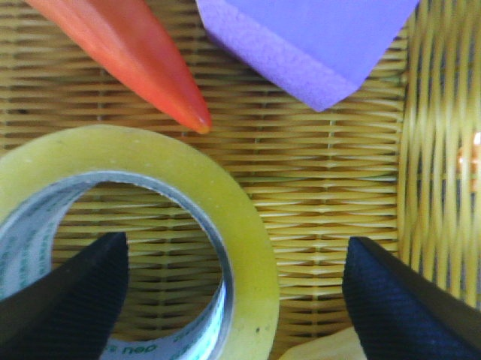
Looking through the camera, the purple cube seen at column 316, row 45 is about 11.0 cm away.
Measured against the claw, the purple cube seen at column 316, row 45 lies right.
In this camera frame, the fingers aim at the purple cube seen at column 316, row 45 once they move up.
